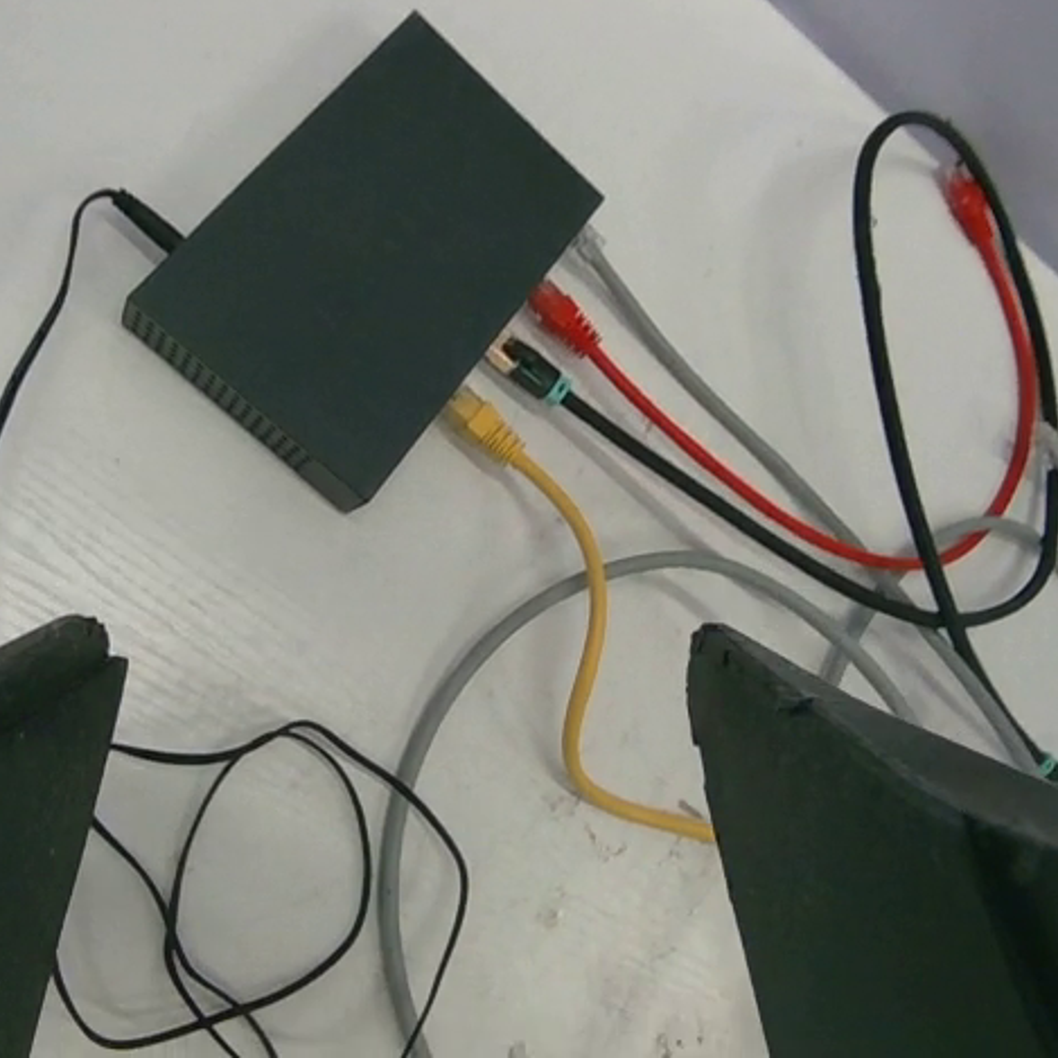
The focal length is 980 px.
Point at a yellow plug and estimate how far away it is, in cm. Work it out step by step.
Location: (472, 416)
Opposite edges: (450, 399), (517, 452)
Span in the image = √((517 − 450)² + (452 − 399)²) = 85 px
True span ≈ 3.1 cm
Depth = focal length × true span ÷ span in the image = 980 × 3.1 ÷ 85 = 35.7 cm
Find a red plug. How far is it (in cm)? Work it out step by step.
Location: (565, 323)
Opposite edges: (535, 291), (592, 348)
Span in the image = √((592 − 535)² + (348 − 291)²) = 81 px
True span ≈ 3.1 cm
Depth = focal length × true span ÷ span in the image = 980 × 3.1 ÷ 81 = 37.5 cm
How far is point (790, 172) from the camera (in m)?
0.451
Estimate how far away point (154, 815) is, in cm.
30.6
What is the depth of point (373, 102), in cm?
34.5
